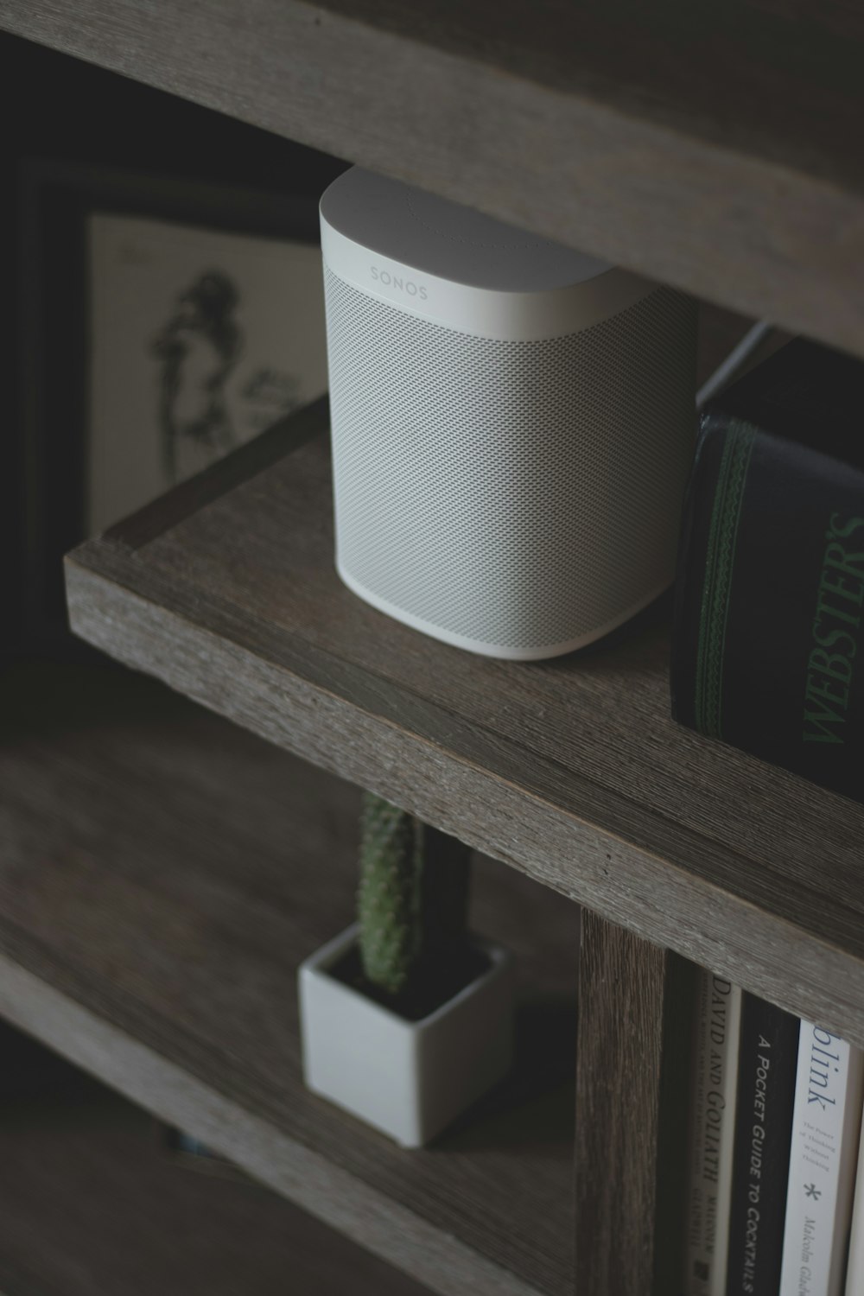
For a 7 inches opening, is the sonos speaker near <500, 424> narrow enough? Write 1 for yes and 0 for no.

1

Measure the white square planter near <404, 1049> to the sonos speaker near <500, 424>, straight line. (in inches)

12.7

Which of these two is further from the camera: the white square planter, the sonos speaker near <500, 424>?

white square planter

